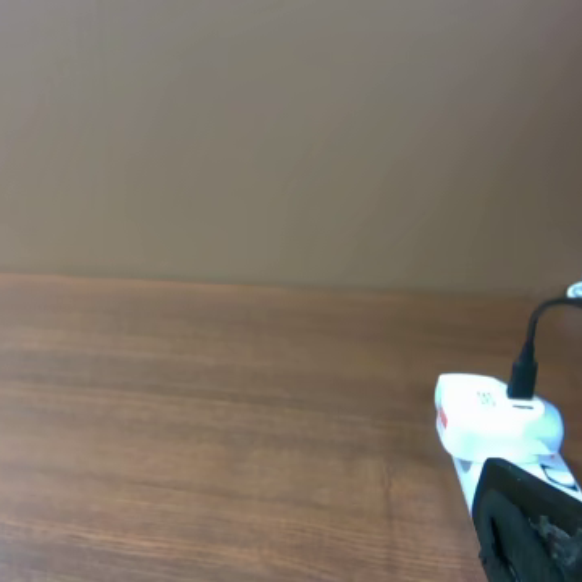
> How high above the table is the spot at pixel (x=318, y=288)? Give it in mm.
Its height is 0 millimeters.
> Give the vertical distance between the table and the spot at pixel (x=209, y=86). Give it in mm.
Its height is 223 millimeters.
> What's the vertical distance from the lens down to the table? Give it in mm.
It's 260 millimeters up.
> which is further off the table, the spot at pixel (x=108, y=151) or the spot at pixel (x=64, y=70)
It's the spot at pixel (x=64, y=70).
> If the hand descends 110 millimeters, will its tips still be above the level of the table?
Yes
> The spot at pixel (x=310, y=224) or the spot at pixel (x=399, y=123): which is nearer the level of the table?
The spot at pixel (x=310, y=224) is lower.
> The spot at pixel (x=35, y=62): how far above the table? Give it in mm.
It's 249 millimeters up.
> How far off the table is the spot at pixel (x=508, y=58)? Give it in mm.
It's 249 millimeters up.
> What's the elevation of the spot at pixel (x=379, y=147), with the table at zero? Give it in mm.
It's 164 millimeters up.
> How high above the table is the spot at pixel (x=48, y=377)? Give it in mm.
It's 0 millimeters up.
